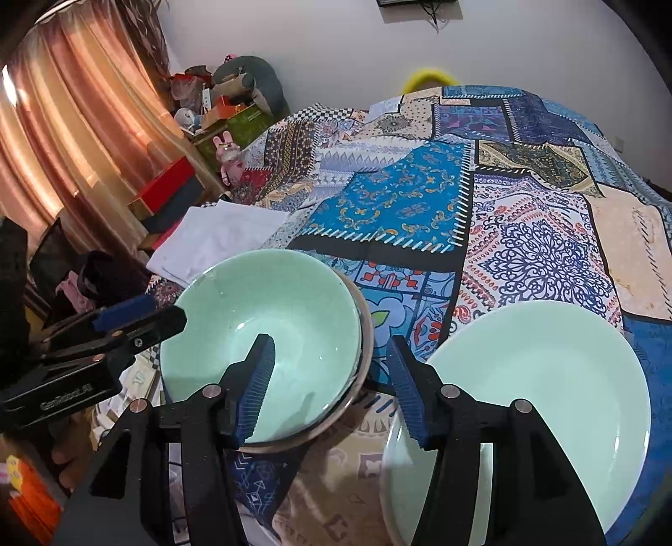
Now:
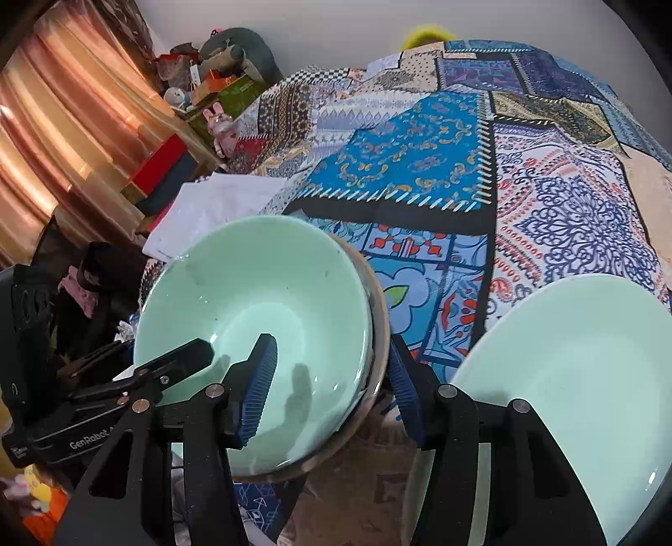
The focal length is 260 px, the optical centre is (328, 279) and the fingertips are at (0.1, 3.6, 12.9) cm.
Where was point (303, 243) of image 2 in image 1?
[308, 273]
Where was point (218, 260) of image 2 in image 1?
[237, 283]
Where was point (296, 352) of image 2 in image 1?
[294, 357]
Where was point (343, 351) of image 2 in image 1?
[336, 356]
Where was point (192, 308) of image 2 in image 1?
[209, 317]
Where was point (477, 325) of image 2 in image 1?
[440, 341]
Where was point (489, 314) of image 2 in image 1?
[451, 333]
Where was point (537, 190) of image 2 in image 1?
[502, 234]
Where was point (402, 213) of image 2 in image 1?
[389, 252]
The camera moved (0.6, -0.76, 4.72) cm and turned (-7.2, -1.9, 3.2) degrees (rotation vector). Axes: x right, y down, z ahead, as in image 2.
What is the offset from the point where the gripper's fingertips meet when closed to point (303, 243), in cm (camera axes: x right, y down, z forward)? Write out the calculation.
Match in image 1: (308, 273)
Lens distortion: too large to triangulate
Depth ≈ 14.7 cm
Right of the camera = (x - centre x) * depth / focal length = (303 - 328) * 14.7 / 260 = -1.4 cm
Down from the camera = (y - centre y) * depth / focal length = (243 - 279) * 14.7 / 260 = -2.0 cm
From the fingertips = (right, down, depth) - fingertips = (-1.4, -2.0, 14.7) - (0.1, 3.6, 12.9) = (-1.5, -5.6, 1.8) cm
Would closing now pinch that exact spot? no
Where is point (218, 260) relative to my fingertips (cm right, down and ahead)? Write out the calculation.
Match in image 1: (237, 283)
Lens distortion: too large to triangulate
Depth ≈ 16.6 cm
Right of the camera ≈ -7.5 cm
Down from the camera ≈ -1.3 cm
From the fingertips = (right, down, depth) - fingertips = (-7.5, -1.3, 16.6) - (0.1, 3.6, 12.9) = (-7.6, -4.9, 3.7) cm
Would closing now pinch that exact spot? no
